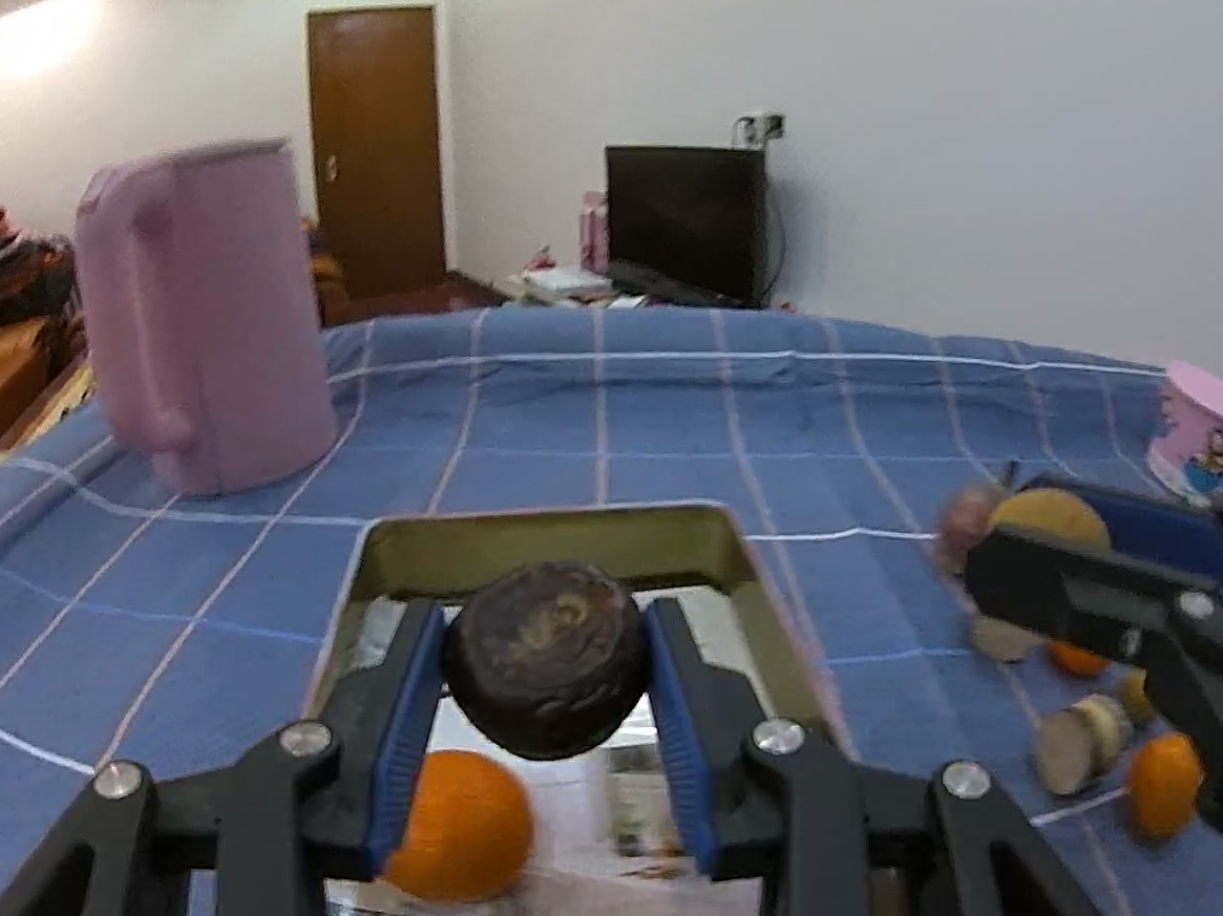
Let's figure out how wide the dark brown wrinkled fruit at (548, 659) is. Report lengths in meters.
0.036 meters

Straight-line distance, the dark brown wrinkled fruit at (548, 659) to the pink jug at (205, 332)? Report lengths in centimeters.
31.6 centimeters

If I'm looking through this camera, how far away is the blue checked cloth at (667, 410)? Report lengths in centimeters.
43.0 centimeters

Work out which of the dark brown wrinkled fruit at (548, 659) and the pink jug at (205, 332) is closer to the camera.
the dark brown wrinkled fruit

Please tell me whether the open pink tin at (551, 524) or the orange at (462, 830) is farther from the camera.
the open pink tin

